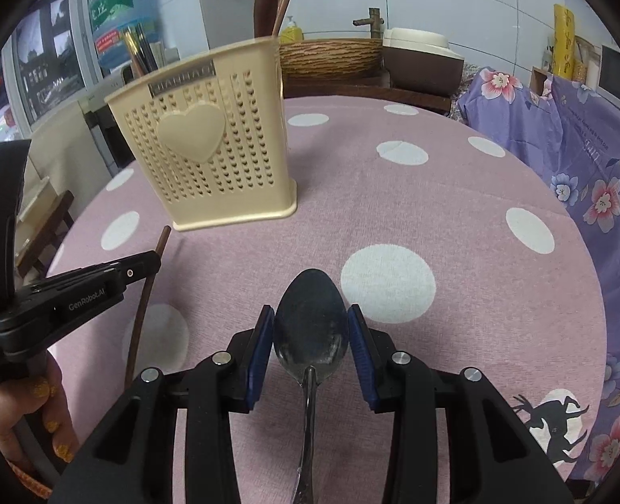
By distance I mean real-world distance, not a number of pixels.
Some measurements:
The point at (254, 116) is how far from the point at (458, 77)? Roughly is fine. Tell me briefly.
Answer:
The distance is about 0.64 m.
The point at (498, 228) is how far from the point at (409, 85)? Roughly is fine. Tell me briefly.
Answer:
The distance is about 0.54 m.
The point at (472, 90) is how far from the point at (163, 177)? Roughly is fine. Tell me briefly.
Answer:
The distance is about 0.75 m.
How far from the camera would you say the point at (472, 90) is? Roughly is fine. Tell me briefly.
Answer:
Roughly 0.46 m from the viewpoint.
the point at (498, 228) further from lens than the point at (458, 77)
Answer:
No
